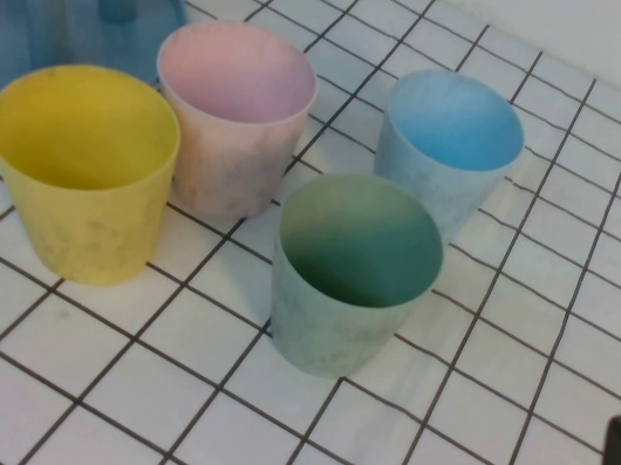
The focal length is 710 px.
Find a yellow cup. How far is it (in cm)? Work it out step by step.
Pixel: (89, 136)
Opposite edges: (89, 66), (89, 282)
Size in the image = 282 - 66 = 216 px
Real size ≈ 10.3 cm
Depth = focal length * real size / size in the image = 710 * 10.3 / 216 = 33.9 cm
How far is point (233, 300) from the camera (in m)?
0.37
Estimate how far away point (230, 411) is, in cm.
33.9
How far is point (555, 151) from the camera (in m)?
0.52
